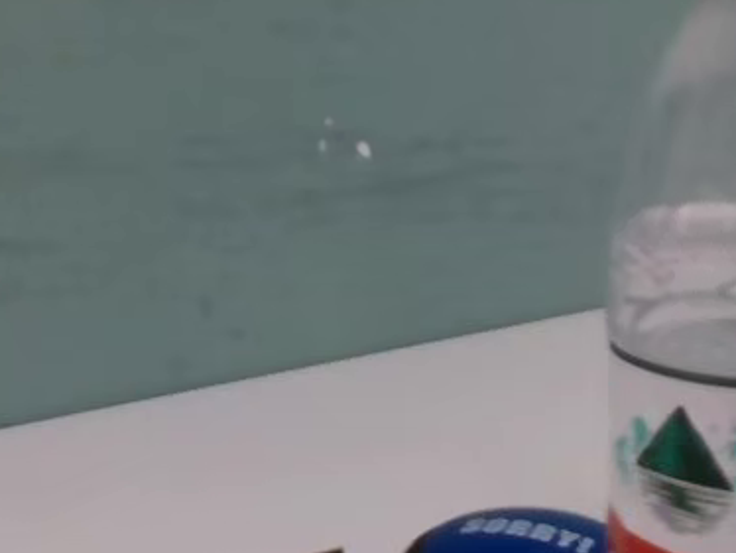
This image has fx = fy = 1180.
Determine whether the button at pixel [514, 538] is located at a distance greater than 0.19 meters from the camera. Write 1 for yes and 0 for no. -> 1
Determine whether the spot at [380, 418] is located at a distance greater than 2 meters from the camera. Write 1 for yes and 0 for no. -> 0
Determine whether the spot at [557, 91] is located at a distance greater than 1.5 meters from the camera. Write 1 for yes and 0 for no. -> 0
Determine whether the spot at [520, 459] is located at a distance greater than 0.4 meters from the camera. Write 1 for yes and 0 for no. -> 1
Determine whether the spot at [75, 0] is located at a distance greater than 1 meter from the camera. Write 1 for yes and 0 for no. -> 0
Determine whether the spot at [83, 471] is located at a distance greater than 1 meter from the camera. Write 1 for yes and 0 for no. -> 0
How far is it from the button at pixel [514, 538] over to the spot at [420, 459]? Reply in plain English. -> Approximately 0.193 meters.
